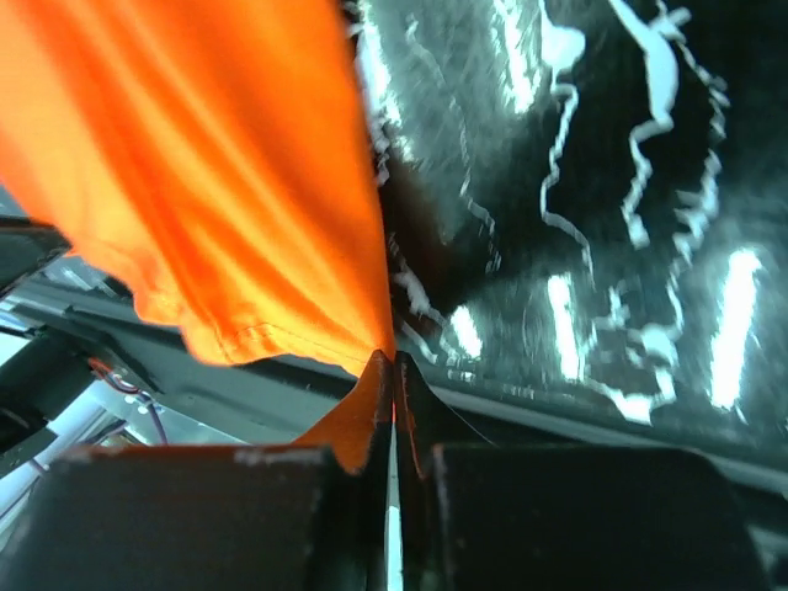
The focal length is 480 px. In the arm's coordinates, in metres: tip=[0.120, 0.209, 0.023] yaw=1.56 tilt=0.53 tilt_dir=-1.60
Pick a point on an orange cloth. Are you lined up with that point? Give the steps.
Orange cloth: at (187, 134)
Going straight down, the gripper lands at: (417, 328)
Error right in the picture: about -0.069 m
Error up in the picture: about 0.055 m
Picture right, in the arm's axes = (cos(yaw), sin(yaw)) = (cos(1.56), sin(1.56)) = (0.011, 1.000)
Picture up, in the arm's axes = (-sin(yaw), cos(yaw)) = (-1.000, 0.011)
Move = error right * picture right + error up * picture up = -0.069 * (0.011, 1.000) + 0.055 * (-1.000, 0.011) = (-0.056, -0.068) m
Goal = tip + move = (0.120, 0.209) + (-0.056, -0.068) = (0.064, 0.141) m
Length of the move = sqrt((-0.056)^2 + (-0.068)^2) = 0.088 m
Lined up (within 0.02 m)? 0.088 >= 0.02, so no
